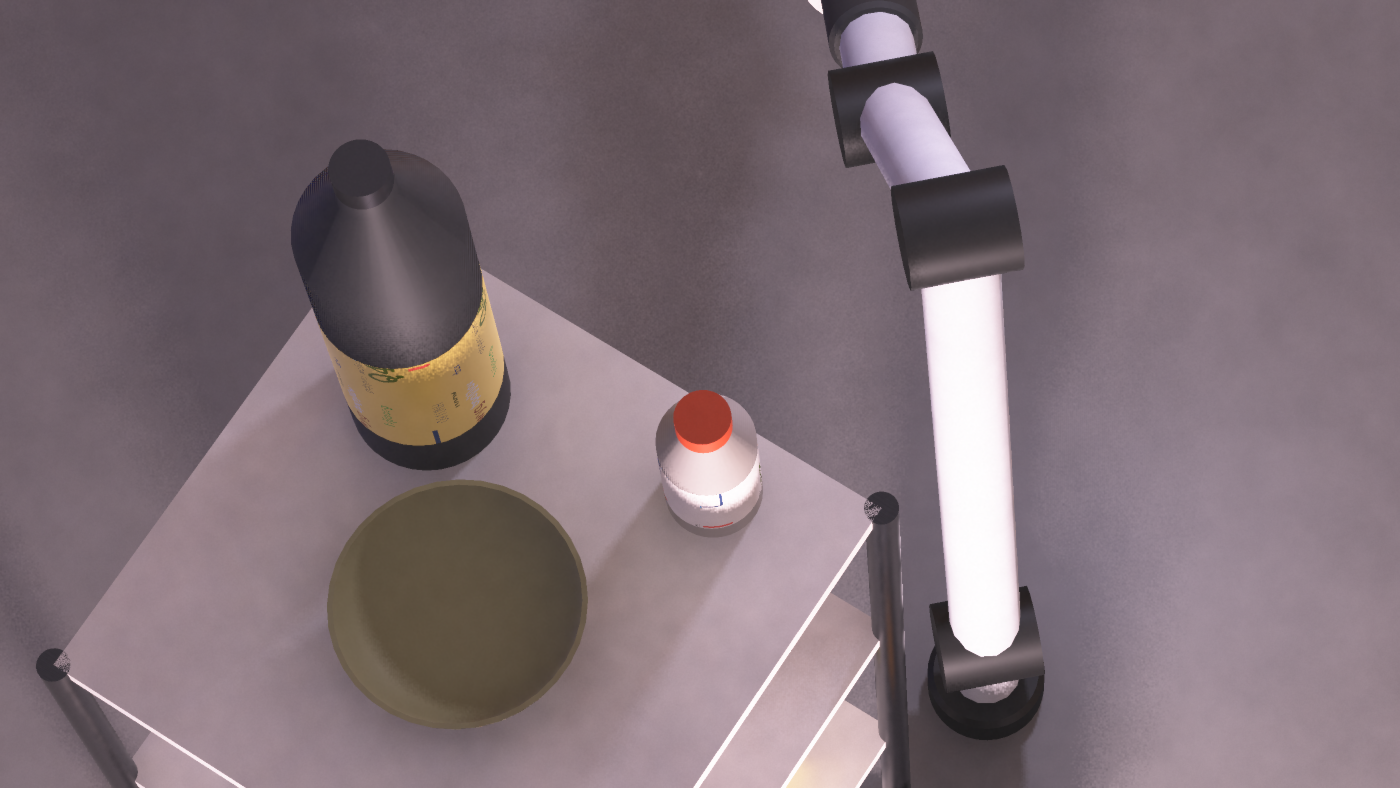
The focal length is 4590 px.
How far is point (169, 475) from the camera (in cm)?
317.4
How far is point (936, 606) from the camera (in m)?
2.982
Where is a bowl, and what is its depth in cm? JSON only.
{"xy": [457, 604], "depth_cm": 244.3}
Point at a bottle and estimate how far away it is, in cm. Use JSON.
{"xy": [709, 464], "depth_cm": 236.8}
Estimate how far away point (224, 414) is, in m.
3.188
